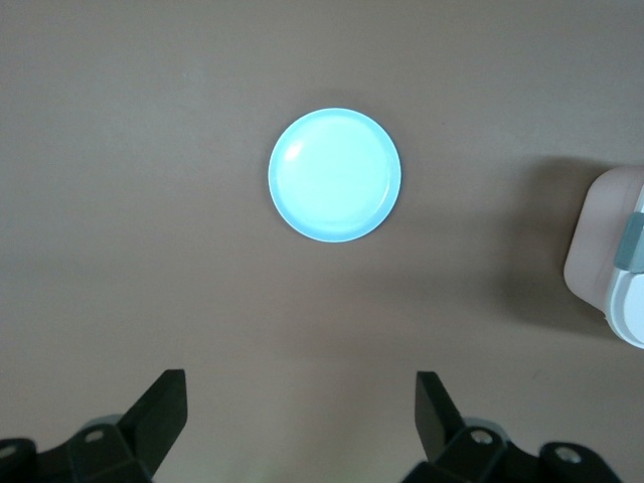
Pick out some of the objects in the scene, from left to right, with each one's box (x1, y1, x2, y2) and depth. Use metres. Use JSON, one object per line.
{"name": "light blue plate", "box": [269, 108, 400, 243], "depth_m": 0.561}
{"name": "white plastic food container", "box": [565, 167, 644, 348], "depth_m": 0.477}

